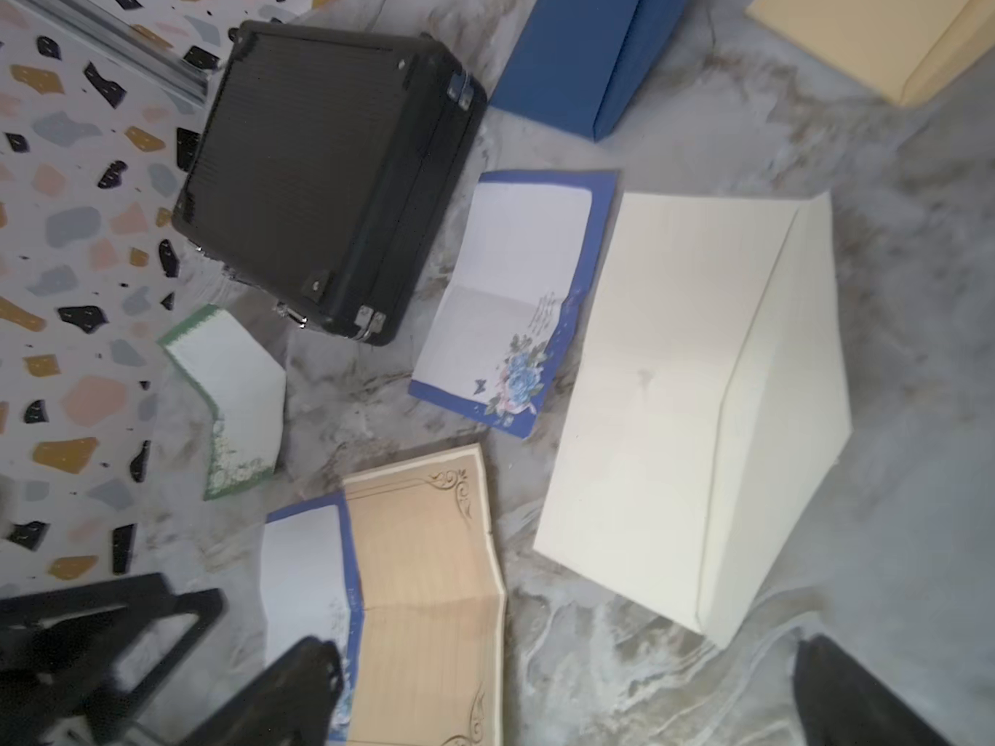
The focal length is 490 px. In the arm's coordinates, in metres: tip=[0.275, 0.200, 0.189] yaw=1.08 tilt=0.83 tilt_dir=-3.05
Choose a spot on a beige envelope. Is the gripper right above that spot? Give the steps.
Beige envelope: at (901, 16)
Where the gripper would land: (755, 558)
Offset right in the image ≈ 0.088 m
Offset up in the image ≈ 0.252 m
Image right, in the arm's axes = (cos(yaw), sin(yaw)) = (cos(1.08), sin(1.08)) = (0.471, 0.882)
Image up, in the arm's axes = (-sin(yaw), cos(yaw)) = (-0.882, 0.471)
Move = offset right × image right + offset up × image up = 0.088 × (0.471, 0.882) + 0.252 × (-0.882, 0.471) = (-0.181, 0.196) m
Goal = tip + move = (0.275, 0.200) + (-0.181, 0.196) = (0.094, 0.396) m
Length of the move = √((-0.181)² + 0.196²) = 0.267 m
Lined up (within 0.02 m)? 0.267 ≥ 0.02, so no
